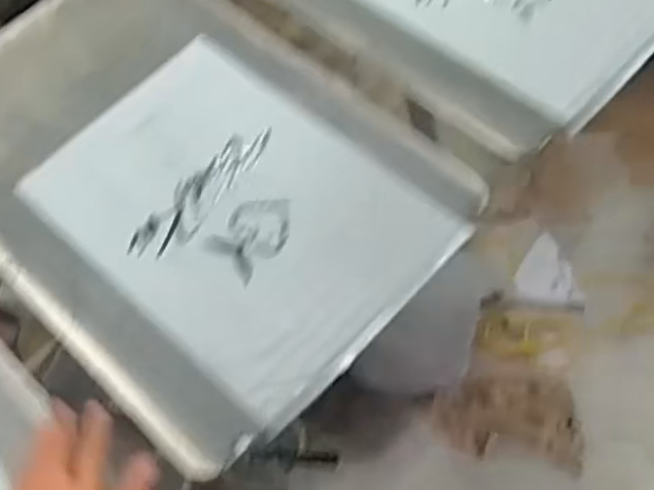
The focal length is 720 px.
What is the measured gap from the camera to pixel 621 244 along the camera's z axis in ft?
5.406

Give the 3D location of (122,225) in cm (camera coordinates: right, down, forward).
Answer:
(-20.7, -1.9, 70.5)

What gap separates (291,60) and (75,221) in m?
0.298

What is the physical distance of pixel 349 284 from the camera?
0.700m

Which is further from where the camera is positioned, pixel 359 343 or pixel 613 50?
pixel 613 50

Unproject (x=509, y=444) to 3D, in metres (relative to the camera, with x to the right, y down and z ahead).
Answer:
(0.325, 0.368, 1.409)

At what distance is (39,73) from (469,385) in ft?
3.294

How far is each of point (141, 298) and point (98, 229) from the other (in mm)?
88

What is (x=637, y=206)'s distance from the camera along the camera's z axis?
65.70 inches

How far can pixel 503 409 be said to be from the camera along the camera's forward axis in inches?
56.32

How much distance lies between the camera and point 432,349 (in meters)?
1.414

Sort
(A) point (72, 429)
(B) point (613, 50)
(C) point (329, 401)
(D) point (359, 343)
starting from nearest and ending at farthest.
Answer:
(A) point (72, 429), (D) point (359, 343), (B) point (613, 50), (C) point (329, 401)

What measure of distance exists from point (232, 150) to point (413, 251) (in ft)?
0.695

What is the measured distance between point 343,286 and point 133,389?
220mm

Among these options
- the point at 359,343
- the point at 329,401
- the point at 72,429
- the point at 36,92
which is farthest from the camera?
the point at 329,401

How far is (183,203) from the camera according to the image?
72.8cm

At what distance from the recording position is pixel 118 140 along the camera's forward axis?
0.741 metres

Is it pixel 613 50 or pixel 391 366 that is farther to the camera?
pixel 391 366

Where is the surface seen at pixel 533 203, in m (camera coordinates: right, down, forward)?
(0.438, -0.091, 1.690)

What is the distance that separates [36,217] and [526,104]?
1.717ft

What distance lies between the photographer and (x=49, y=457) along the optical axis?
0.553 meters

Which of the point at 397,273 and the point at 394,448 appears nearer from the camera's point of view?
the point at 397,273

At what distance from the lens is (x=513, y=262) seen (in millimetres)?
1574
